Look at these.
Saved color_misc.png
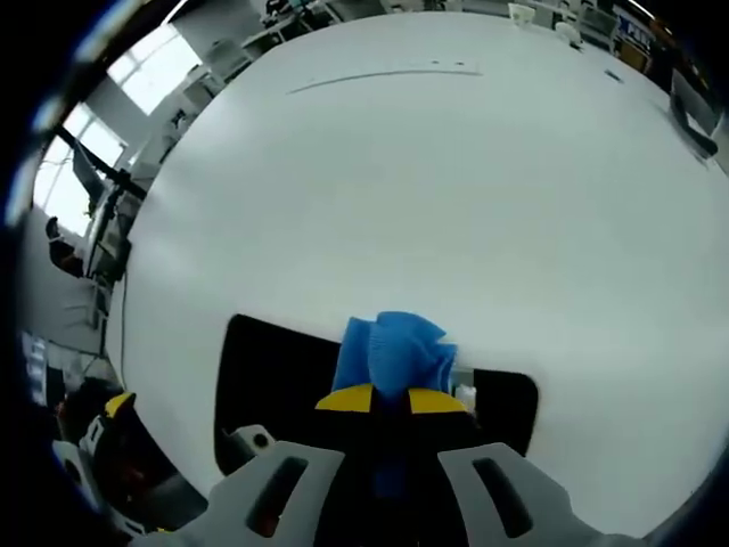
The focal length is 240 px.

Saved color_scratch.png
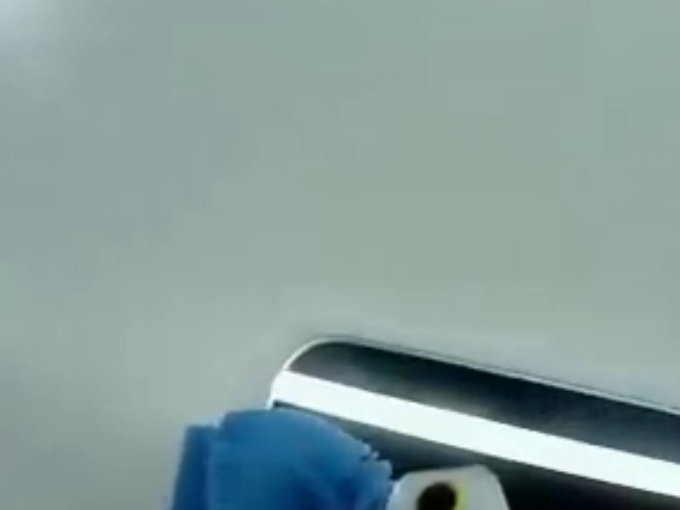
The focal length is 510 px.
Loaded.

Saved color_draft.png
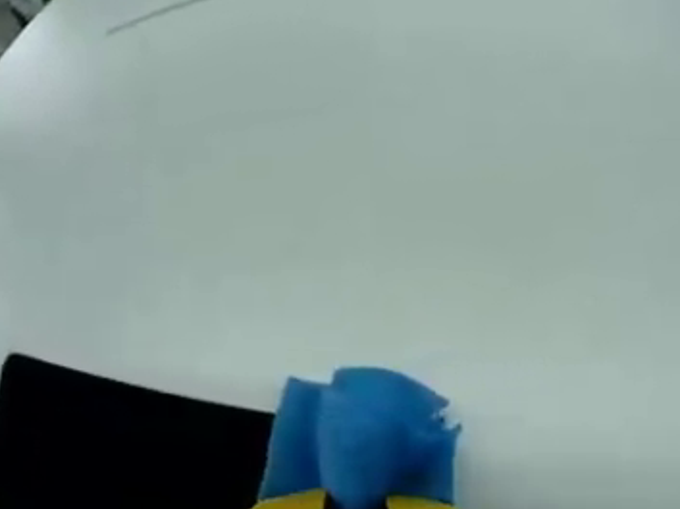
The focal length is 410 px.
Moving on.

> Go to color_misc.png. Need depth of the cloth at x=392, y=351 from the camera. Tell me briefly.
Roughly 4 inches.
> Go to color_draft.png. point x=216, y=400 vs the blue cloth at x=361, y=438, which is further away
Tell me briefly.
Point x=216, y=400, I'd say.
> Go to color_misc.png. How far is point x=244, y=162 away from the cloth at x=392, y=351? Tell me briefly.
Roughly 11 inches in a straight line.
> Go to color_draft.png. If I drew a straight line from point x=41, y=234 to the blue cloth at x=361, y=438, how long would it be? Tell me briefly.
~10 inches
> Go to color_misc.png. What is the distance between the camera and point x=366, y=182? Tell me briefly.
7 inches from the camera.
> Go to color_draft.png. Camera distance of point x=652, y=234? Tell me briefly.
Roughly 6 inches.
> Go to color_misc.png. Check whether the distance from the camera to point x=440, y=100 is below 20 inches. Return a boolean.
True
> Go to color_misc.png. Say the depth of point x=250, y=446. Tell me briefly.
The camera is 5 inches from point x=250, y=446.
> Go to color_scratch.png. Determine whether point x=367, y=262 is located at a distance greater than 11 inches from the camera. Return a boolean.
False
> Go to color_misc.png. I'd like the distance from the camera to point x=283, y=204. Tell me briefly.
I'd estimate 8 inches.
